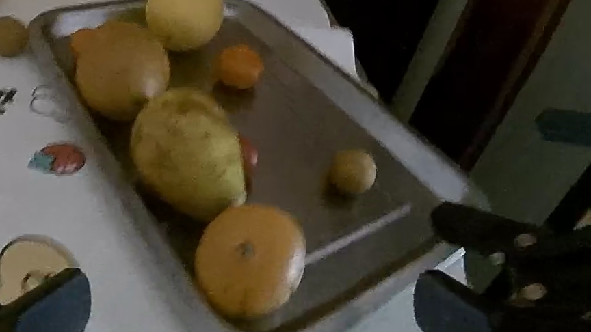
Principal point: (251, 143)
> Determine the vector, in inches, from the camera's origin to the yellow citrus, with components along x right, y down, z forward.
(-1.8, -3.8, 13.5)
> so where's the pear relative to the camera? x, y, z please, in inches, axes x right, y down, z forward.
(-1.1, 0.0, 9.0)
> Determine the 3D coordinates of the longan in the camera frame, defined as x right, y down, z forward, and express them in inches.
(2.2, 0.5, 11.1)
